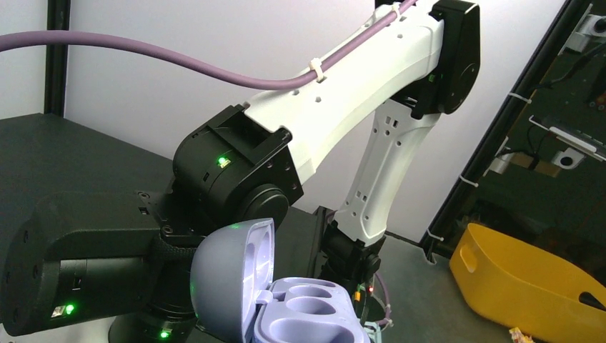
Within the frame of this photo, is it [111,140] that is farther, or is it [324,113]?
[111,140]

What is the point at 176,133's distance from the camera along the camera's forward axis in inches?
29.68

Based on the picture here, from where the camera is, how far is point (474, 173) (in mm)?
713

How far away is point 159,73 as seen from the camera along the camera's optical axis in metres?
0.707

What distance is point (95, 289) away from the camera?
15.8 cm

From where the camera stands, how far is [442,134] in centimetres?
70.5

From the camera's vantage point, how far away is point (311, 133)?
0.220 metres

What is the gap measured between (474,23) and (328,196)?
56.0 cm

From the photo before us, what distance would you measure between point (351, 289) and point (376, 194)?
0.565 ft

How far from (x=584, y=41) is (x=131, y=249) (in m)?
0.817

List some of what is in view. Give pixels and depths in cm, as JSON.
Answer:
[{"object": "yellow bin", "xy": [514, 279], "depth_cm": 56.4}]

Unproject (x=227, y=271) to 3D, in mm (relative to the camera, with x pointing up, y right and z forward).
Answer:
(-20, -16, 63)

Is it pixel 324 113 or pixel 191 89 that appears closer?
pixel 324 113

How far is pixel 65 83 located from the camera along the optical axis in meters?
0.741

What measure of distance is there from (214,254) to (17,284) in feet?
0.516

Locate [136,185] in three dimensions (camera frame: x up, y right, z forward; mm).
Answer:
(-23, -335, 610)

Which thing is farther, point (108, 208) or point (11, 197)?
point (11, 197)

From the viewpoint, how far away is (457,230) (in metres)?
0.774
